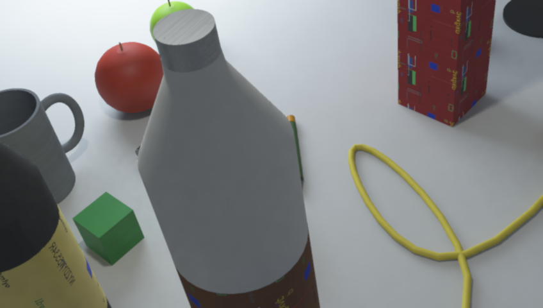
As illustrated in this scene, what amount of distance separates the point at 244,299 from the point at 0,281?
0.550 feet

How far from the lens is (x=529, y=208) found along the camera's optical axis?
60.7 cm

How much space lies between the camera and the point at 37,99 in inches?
25.64

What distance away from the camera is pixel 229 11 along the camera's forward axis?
91.5 centimetres

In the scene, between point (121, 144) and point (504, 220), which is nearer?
point (504, 220)

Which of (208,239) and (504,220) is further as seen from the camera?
(504,220)

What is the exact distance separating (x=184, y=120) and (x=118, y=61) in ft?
1.401

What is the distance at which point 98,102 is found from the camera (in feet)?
2.646

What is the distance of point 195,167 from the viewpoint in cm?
33.8

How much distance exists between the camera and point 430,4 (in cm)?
61.8

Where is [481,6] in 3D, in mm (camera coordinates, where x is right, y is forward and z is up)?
(195, 628, 136)

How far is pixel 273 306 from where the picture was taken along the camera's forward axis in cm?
41.3

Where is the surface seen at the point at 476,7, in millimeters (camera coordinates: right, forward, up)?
(188, 621, 134)

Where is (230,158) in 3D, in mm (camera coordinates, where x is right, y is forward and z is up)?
(-21, 338, -2)

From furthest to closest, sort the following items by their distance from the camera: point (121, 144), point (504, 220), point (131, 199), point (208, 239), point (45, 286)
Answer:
point (121, 144), point (131, 199), point (504, 220), point (45, 286), point (208, 239)

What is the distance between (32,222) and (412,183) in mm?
353

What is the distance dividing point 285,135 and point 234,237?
0.199 feet

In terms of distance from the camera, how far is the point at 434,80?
2.206 ft

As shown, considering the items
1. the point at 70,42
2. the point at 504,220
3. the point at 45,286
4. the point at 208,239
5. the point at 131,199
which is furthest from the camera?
the point at 70,42

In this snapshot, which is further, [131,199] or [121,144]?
[121,144]

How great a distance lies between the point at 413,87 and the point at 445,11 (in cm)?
10.6

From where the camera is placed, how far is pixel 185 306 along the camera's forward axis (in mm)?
581

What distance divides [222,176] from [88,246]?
34.7cm
